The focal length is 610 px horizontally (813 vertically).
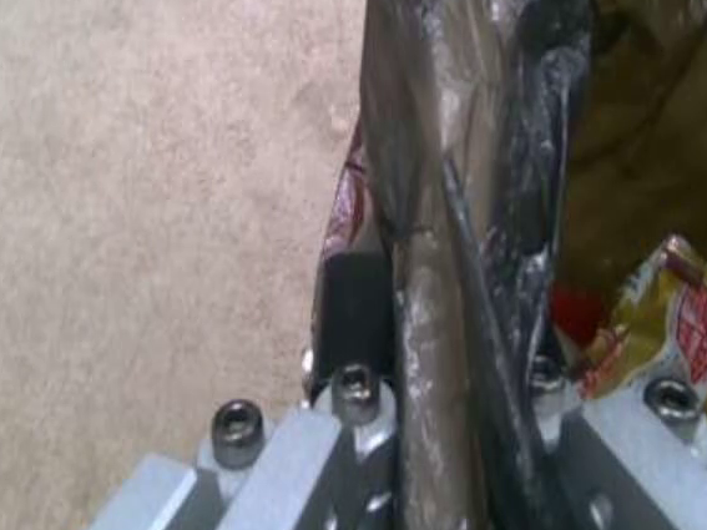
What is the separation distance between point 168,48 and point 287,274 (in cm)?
27.4

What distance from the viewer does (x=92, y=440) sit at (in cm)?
51.4

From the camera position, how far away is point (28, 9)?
73.2cm

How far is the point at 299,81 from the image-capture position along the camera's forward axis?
2.101 feet

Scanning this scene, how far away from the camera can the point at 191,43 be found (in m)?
0.68

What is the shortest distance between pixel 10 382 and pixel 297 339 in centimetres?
25.8

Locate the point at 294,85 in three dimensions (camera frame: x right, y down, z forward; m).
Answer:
(-0.062, -0.144, 0.639)

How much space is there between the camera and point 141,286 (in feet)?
1.85

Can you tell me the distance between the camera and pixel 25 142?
0.65 m

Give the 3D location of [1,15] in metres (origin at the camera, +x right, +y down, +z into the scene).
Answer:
(-0.435, -0.231, 0.733)

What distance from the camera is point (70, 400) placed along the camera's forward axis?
52.9cm

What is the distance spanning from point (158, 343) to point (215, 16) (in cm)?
30.8

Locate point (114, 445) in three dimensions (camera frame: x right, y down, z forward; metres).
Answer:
(-0.199, 0.112, 0.510)

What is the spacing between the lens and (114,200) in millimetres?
606

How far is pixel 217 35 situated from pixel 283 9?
0.08 m

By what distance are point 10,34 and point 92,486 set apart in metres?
0.45

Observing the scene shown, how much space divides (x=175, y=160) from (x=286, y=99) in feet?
0.41

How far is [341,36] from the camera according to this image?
65.9 centimetres
